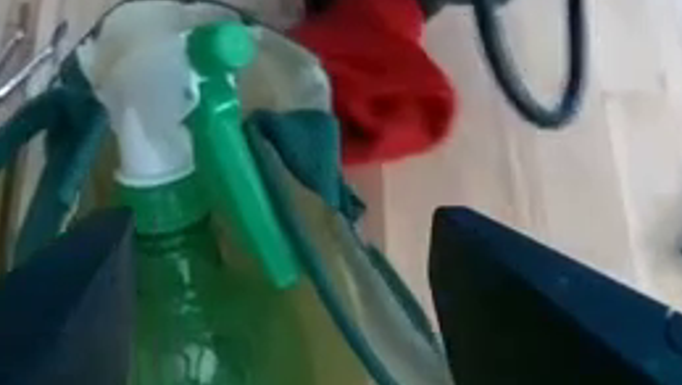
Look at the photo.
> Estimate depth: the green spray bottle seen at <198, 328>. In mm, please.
250 mm.
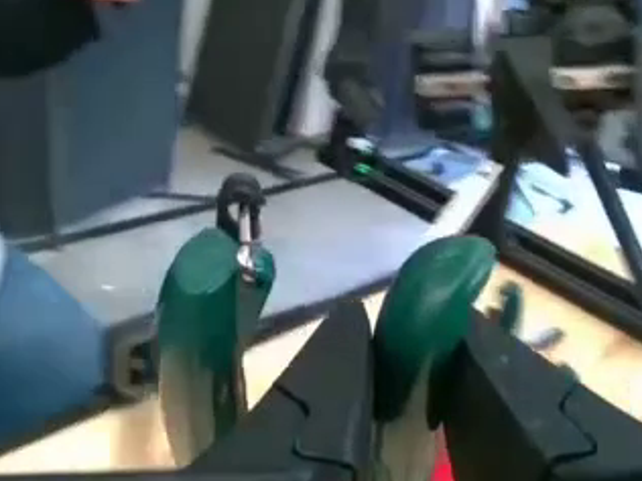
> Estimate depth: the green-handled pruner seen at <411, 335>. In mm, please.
87 mm.
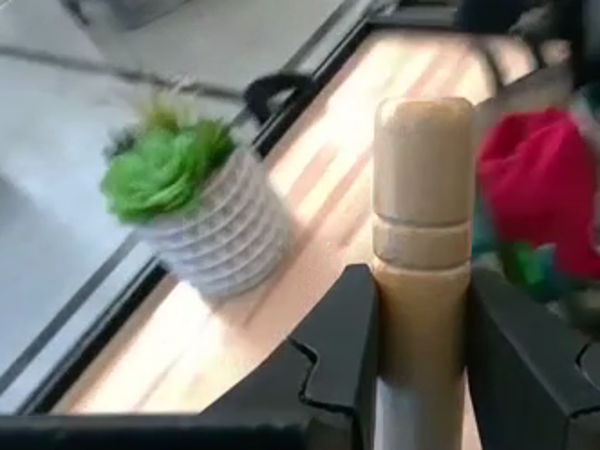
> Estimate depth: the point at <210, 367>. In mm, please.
560 mm.
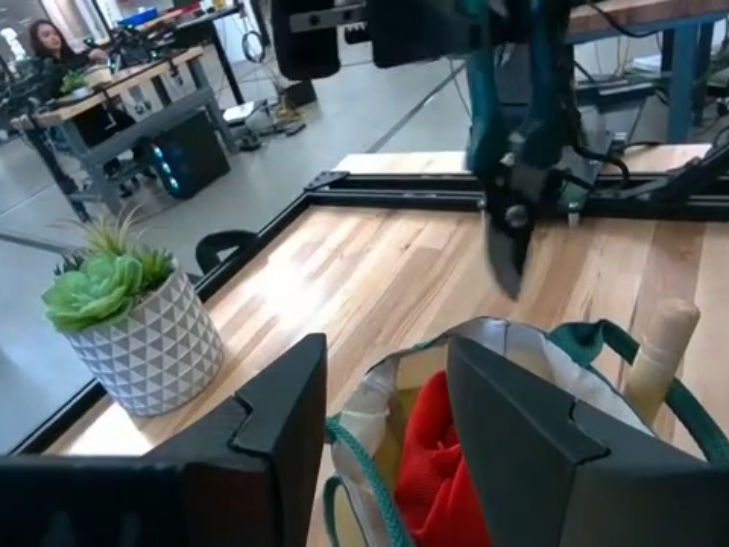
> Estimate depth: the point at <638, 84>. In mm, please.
2364 mm.
